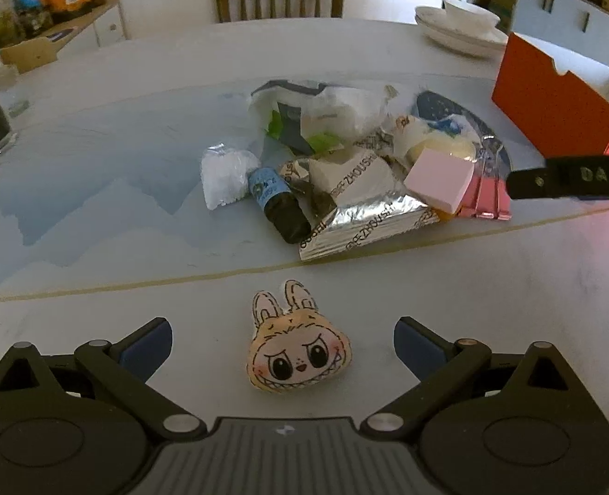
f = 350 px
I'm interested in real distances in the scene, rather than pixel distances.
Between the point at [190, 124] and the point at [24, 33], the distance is 36.8 inches.
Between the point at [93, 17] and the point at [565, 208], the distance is 45.8 inches.
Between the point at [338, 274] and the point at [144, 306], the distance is 5.1 inches.
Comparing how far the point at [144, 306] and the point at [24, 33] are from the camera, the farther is the point at [24, 33].
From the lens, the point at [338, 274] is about 9.0 inches away.
